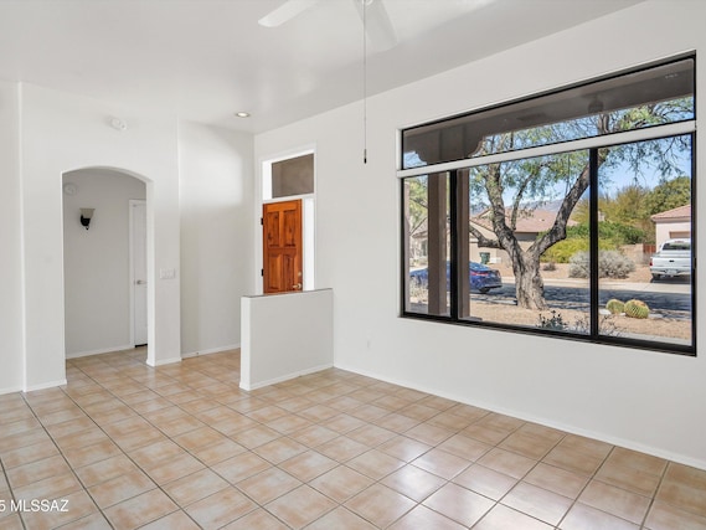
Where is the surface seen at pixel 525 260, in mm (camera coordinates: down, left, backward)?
(-42, -1458, -3696)

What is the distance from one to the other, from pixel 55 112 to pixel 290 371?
3.58 m

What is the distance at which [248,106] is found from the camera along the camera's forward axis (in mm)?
5001

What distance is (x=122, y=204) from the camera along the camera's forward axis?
596 cm

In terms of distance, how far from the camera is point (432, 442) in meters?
3.19

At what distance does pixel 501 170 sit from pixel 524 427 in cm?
213

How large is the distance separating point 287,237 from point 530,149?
11.1 feet

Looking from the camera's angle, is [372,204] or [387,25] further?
[372,204]

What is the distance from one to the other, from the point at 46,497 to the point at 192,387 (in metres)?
1.95

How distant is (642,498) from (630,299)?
131cm

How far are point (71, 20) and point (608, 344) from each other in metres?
4.47

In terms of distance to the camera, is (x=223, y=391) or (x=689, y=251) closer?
(x=689, y=251)

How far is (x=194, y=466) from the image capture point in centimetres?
286

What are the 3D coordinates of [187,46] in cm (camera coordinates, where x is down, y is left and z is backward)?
(-174, 131, -352)

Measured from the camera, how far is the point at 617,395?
308cm

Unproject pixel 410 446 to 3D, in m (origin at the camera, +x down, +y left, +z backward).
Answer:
(1.29, -0.41, -3.13)

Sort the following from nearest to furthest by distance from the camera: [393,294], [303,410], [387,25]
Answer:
[387,25] → [303,410] → [393,294]

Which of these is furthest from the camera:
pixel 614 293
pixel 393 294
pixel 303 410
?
pixel 393 294

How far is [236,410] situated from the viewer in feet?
12.6

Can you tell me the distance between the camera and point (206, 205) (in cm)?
586

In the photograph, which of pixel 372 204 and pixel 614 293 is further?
pixel 372 204

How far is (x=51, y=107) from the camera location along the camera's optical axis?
4441mm

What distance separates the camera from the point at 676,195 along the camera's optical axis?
2.89m
